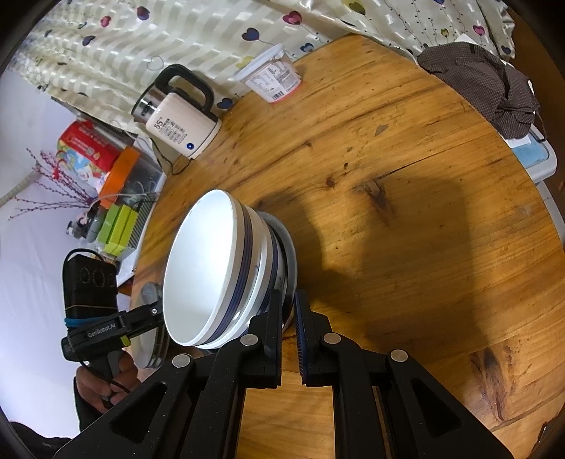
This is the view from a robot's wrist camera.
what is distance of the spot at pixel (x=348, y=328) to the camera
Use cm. 13.4 centimeters
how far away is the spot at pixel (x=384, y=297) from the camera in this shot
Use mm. 126 millimeters
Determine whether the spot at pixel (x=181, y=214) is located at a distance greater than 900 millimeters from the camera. no
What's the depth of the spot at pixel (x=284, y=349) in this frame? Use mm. 156 millimeters
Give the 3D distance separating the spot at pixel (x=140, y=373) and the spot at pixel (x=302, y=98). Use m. 0.597 meters
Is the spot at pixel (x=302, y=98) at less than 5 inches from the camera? no
